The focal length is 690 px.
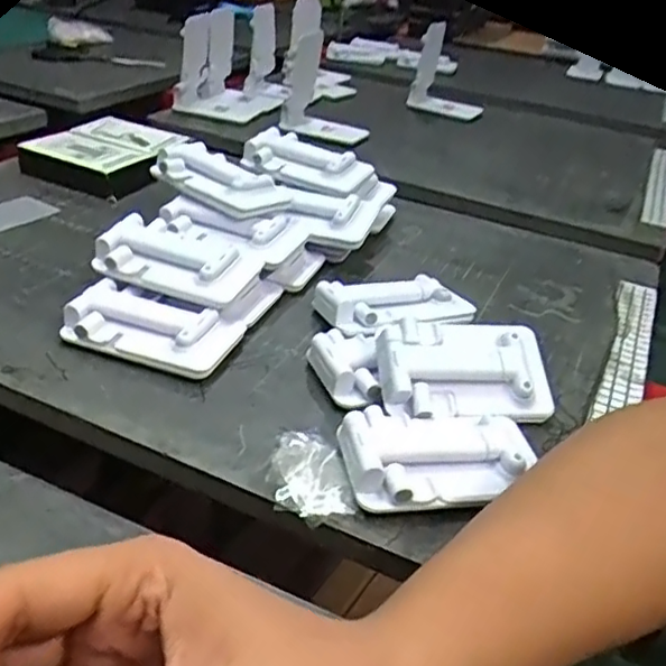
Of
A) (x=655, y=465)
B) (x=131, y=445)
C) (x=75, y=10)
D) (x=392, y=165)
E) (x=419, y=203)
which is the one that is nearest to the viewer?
(x=655, y=465)

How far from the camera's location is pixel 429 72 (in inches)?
43.74

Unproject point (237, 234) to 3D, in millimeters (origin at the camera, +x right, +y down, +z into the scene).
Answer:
(-74, -75, 531)

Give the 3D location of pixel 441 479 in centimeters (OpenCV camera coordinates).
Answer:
(5.6, 7.6, 35.7)

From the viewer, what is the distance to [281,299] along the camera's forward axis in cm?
53.6

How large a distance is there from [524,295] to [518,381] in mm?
169

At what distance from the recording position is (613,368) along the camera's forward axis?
1.624 ft

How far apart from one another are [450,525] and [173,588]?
0.621 ft

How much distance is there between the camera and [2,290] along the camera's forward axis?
507mm

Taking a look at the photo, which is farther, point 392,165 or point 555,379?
point 392,165

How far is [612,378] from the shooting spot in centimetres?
48.6

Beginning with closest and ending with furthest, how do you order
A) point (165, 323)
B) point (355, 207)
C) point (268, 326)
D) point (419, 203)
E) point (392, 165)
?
1. point (165, 323)
2. point (268, 326)
3. point (355, 207)
4. point (419, 203)
5. point (392, 165)

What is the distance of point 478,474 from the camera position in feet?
1.196

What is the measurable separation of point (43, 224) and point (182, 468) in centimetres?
33.7

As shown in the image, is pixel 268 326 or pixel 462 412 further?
pixel 268 326

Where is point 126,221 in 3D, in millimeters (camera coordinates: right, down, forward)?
(-151, -81, 504)

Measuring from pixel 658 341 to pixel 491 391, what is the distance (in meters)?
2.340

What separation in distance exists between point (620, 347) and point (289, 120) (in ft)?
1.877

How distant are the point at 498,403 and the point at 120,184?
1.417 feet

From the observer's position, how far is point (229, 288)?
1.553 feet

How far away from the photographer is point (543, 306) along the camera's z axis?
56.5 cm

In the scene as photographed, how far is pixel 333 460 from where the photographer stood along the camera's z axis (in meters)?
0.376

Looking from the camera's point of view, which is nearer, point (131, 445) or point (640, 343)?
point (131, 445)
